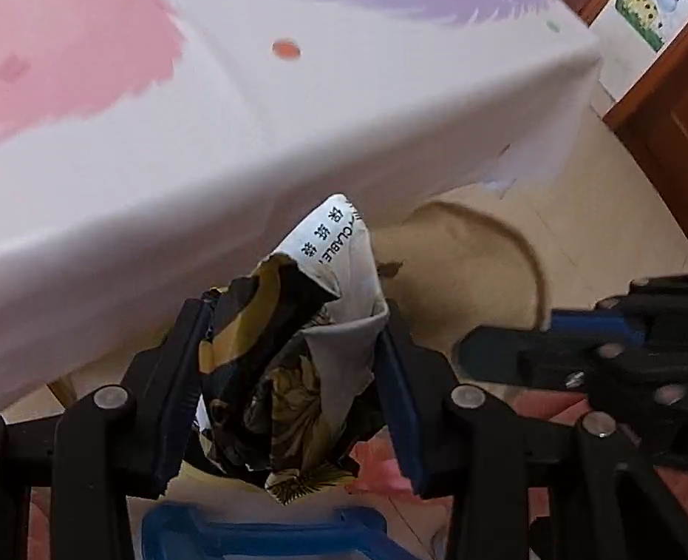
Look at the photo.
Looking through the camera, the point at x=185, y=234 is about 6 in away.
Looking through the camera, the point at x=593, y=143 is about 62 in away.
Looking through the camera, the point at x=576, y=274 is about 49 in away.
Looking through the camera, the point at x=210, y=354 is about 4 in away.
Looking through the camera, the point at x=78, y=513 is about 2 in away.
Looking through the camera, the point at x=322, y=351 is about 4 in away.
